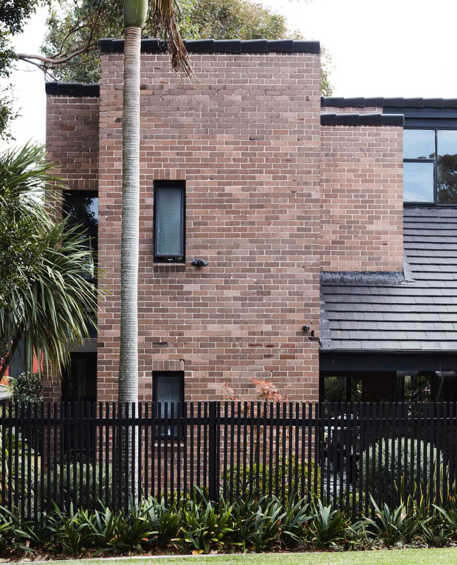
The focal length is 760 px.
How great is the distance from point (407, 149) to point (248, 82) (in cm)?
488

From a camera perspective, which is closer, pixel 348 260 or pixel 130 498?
pixel 130 498

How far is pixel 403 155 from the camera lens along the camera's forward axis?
1589cm

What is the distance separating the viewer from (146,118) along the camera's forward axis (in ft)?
40.9

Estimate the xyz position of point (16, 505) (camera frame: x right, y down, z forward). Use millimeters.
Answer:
(-2382, 2501, 8636)

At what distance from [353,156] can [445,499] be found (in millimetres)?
6976

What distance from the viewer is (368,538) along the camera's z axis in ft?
27.7

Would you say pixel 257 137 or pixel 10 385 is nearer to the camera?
pixel 257 137

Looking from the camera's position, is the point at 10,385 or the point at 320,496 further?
the point at 10,385

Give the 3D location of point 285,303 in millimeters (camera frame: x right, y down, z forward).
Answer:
(915, 332, 12198)

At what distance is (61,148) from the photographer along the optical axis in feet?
44.0

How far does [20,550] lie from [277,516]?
2.78 meters

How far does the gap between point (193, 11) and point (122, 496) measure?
21.3 m

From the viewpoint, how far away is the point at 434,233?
15.1 metres

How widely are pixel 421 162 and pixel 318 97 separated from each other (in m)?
4.30

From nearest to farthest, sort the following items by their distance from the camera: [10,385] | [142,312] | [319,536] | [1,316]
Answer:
1. [319,536]
2. [1,316]
3. [142,312]
4. [10,385]

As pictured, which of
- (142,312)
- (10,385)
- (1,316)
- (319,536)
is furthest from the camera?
(10,385)

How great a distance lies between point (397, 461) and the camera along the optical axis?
9.12 m

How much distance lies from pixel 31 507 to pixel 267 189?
20.4 ft

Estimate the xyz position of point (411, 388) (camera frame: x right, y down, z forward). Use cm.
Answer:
(403, 234, 1684)

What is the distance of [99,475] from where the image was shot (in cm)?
870

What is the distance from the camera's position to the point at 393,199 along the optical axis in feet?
45.6

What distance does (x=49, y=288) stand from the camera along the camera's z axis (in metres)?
10.9
